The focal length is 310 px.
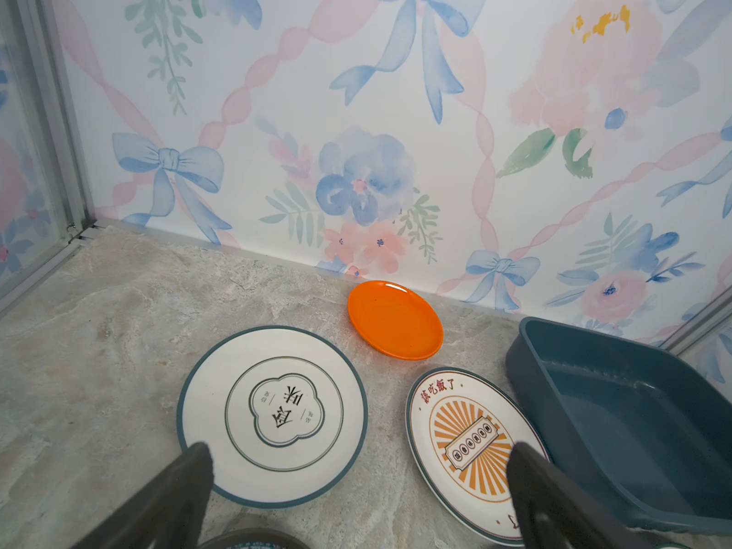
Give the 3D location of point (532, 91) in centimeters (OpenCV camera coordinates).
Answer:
(22.7, -23.4, 42.5)

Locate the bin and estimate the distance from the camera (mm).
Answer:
(523,366), 420 mm

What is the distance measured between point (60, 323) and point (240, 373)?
0.607 feet

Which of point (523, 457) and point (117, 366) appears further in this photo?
point (117, 366)

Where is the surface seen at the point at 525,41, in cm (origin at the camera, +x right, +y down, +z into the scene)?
(20.1, -27.6, 39.4)

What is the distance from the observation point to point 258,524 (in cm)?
23.9

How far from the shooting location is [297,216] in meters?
0.495

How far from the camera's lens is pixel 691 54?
414 mm

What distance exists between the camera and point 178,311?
36.3 centimetres

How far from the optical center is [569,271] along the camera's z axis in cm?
59.3

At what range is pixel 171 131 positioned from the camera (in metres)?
0.415

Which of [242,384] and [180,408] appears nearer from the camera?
[180,408]

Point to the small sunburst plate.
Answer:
(464, 451)

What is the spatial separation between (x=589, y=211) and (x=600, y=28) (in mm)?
247

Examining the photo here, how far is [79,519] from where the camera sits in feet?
0.687

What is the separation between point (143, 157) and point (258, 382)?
13.50 inches

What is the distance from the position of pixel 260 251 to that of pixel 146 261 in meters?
0.162

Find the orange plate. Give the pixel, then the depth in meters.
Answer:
[395, 318], 0.471 meters

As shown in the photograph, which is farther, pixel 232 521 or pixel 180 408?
pixel 180 408

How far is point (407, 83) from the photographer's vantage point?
0.408 metres
